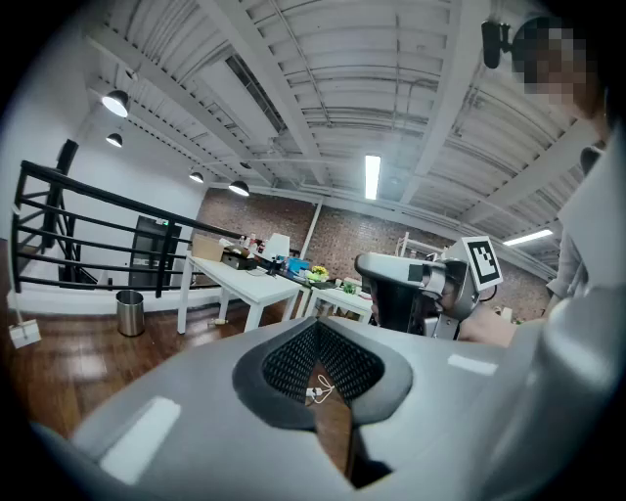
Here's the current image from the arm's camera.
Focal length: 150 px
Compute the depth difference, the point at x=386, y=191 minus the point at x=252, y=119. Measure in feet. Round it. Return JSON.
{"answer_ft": 5}
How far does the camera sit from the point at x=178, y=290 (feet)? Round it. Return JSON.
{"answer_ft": 4}
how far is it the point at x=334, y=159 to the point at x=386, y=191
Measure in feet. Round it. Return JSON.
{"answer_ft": 5}
